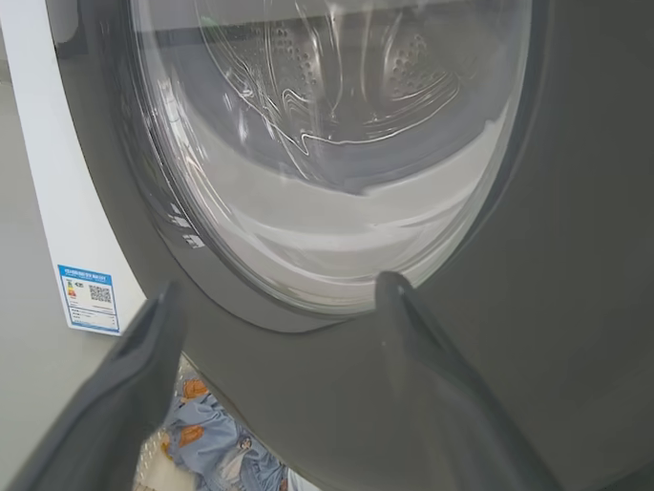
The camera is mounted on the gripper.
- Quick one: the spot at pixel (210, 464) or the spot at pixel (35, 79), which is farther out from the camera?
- The spot at pixel (210, 464) sits farther back.
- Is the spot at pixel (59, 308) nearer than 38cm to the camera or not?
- No
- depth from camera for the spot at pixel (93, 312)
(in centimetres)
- I'd say 58.1cm.
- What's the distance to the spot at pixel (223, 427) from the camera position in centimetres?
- About 48.0cm from the camera.
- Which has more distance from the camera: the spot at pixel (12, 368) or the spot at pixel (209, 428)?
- Probably the spot at pixel (12, 368).
